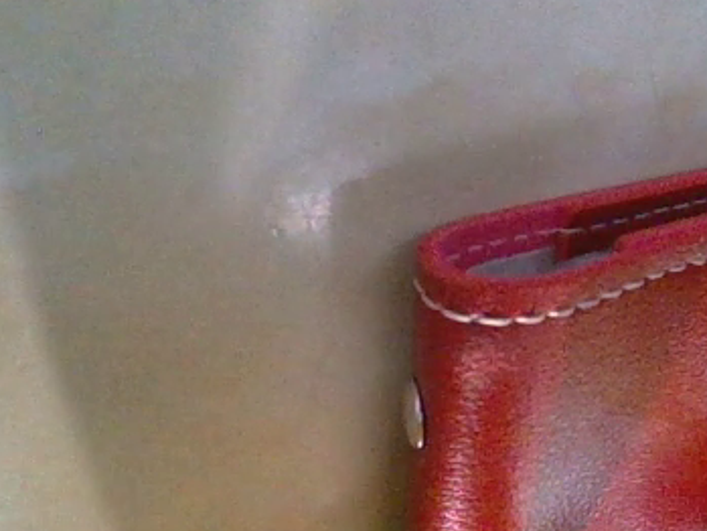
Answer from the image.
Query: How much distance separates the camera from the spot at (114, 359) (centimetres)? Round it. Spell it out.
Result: Six centimetres
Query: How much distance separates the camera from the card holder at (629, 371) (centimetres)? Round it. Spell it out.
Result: Seven centimetres
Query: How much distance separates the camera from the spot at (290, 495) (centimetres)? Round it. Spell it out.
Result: Eight centimetres
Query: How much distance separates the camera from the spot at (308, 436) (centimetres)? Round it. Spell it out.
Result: Eight centimetres
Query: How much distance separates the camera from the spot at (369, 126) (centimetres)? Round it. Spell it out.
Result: Seven centimetres
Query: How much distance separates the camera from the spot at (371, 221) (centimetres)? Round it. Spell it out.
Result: Seven centimetres
